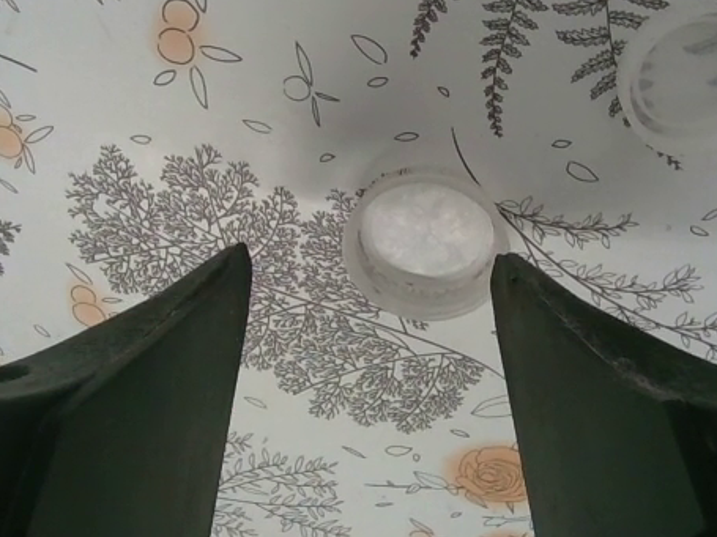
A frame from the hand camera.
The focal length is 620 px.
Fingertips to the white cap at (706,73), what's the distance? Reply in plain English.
Straight-line range from the fingertips to the white cap at (706,73): 0.087 m.
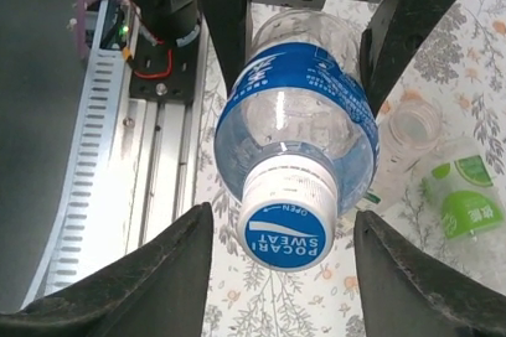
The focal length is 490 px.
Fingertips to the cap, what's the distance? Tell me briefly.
Straight-line range from the fingertips to the cap: 0.013 m.
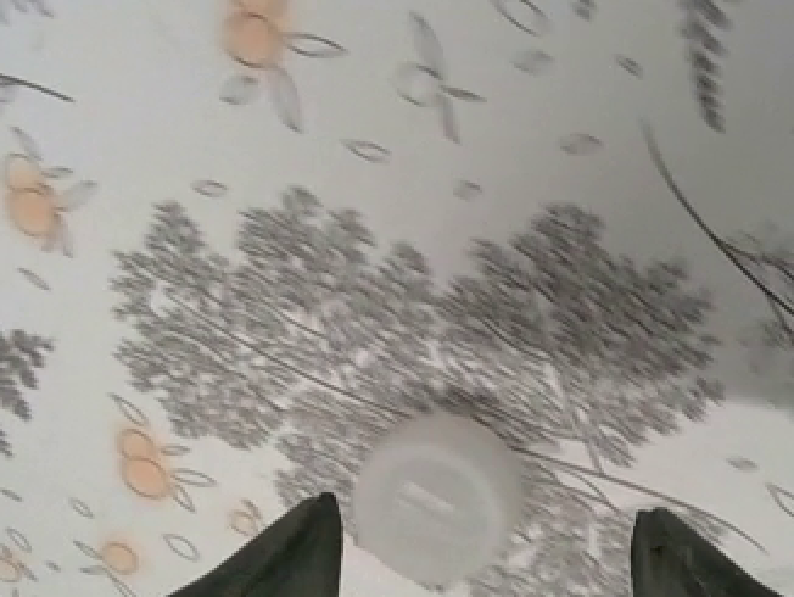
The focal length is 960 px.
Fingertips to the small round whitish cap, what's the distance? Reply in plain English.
Straight-line range from the fingertips to the small round whitish cap: 0.045 m.
